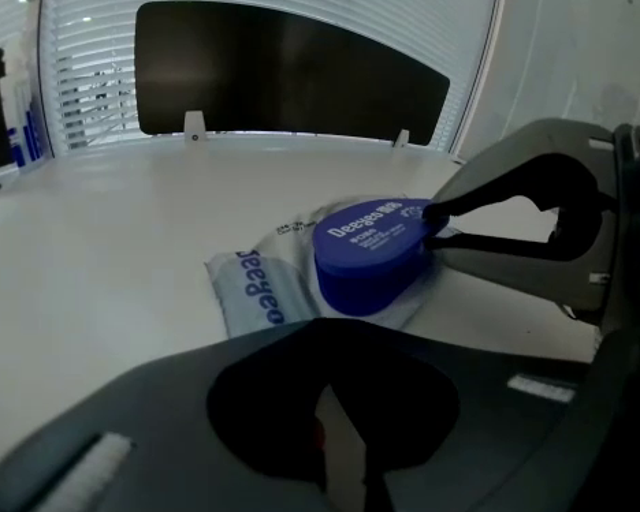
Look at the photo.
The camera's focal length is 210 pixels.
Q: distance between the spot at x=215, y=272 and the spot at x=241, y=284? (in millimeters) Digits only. 18
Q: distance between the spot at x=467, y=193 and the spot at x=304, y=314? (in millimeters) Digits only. 112
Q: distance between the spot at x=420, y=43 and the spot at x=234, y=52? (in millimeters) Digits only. 467
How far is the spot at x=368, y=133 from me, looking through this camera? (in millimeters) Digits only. 455
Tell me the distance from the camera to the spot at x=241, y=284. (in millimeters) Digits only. 126
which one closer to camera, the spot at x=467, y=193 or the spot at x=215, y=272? spot at x=467, y=193
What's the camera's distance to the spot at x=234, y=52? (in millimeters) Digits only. 231
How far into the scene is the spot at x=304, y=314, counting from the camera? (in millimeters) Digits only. 125
